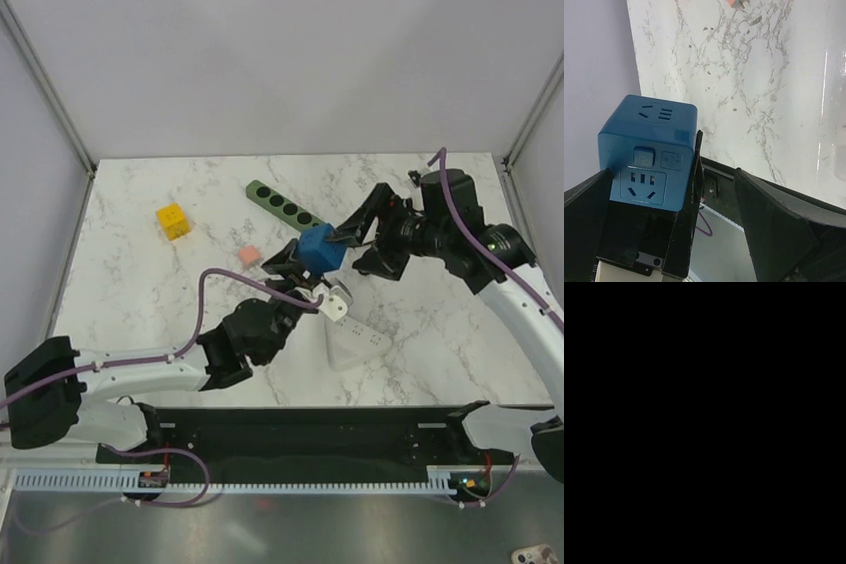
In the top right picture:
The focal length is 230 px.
- Please tell me the depth of the cube at <650, 155> as seen from the camera.
- 0.136 m
- Check whether the cube at <650, 155> lies right of the TCP.
- no
